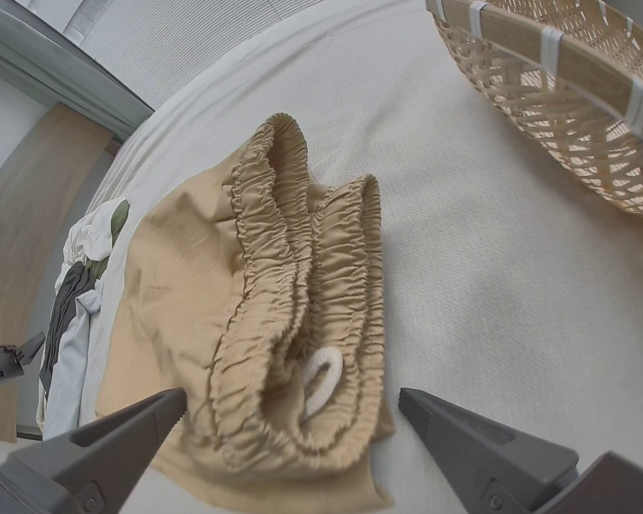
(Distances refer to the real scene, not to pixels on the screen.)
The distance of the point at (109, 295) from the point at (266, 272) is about 14.4 inches.
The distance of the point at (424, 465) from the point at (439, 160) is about 6.2 inches.
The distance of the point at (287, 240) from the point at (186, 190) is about 3.5 inches.
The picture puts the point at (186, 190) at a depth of 5.4 inches.
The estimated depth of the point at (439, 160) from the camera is 5.0 inches.
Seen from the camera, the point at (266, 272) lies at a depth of 3.9 inches.
